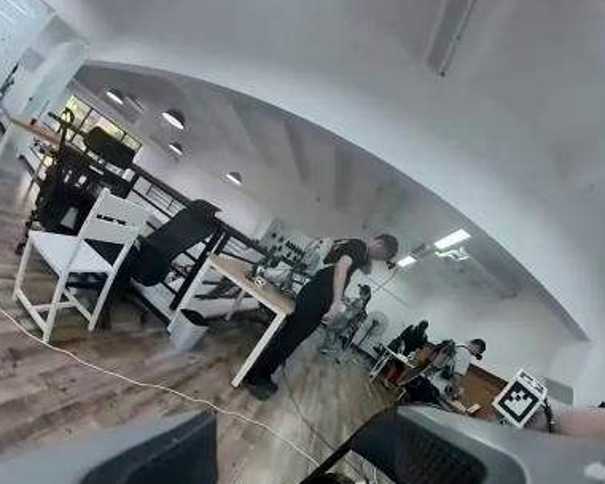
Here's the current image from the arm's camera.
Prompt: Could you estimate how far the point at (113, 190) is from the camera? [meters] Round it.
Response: 1.4

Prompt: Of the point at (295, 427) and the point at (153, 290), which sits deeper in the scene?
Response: point at (153, 290)

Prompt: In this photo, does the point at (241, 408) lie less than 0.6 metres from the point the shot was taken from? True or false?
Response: False

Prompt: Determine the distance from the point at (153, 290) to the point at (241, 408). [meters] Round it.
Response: 1.4

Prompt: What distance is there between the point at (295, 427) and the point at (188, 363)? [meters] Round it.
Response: 1.0

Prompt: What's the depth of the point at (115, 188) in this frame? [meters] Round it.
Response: 1.4

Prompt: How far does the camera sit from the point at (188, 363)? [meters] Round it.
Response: 1.5

